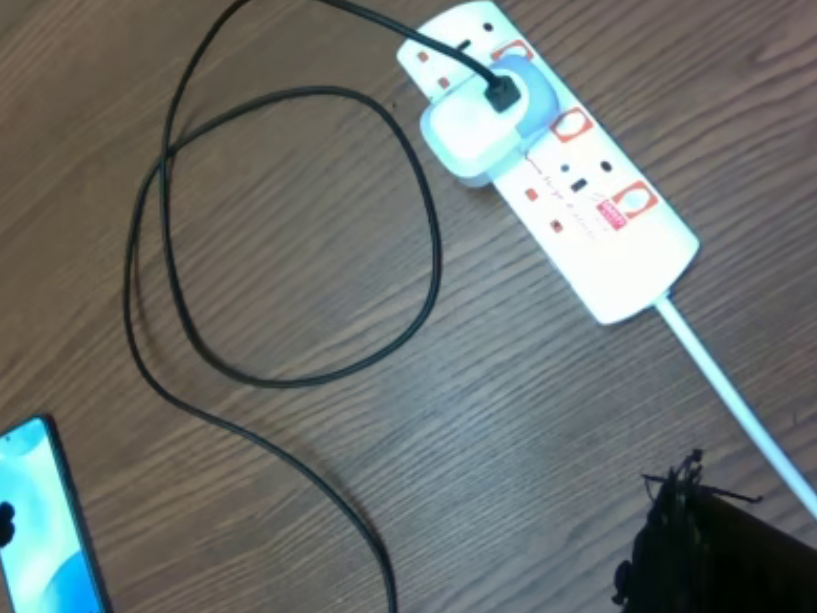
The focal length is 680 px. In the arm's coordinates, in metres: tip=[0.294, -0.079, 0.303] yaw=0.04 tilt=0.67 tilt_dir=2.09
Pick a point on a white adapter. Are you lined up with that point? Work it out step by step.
White adapter: pixel (538, 150)
Spot straight below the gripper: (509, 406)
Error right in the picture ≈ 0.023 m
Error up in the picture ≈ 0.140 m
Picture right, in the arm's axes = (cos(yaw), sin(yaw)) = (cos(0.04), sin(0.04)) = (0.999, 0.040)
Picture up, in the arm's axes = (-sin(yaw), cos(yaw)) = (-0.040, 0.999)
Move = error right * picture right + error up * picture up = 0.023 * (0.999, 0.040) + 0.140 * (-0.040, 0.999) = (0.017, 0.141) m
New position = tip + move = (0.294, -0.079) + (0.017, 0.141) = (0.311, 0.062) m
Length of the move = sqrt(0.017^2 + 0.141^2) = 0.142 m
Lined up (within 0.02 m)? 0.142 >= 0.02, so no
